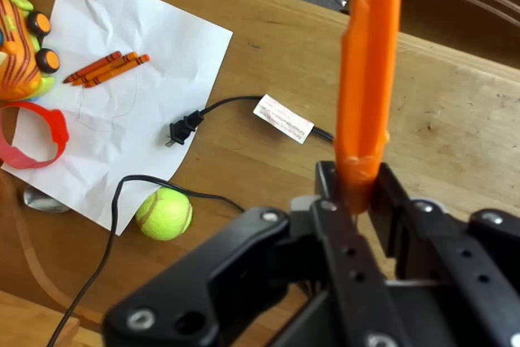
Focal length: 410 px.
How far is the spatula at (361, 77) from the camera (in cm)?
13.2
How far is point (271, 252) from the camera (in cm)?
11.6
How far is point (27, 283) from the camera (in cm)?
55.1
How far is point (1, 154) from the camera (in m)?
0.51
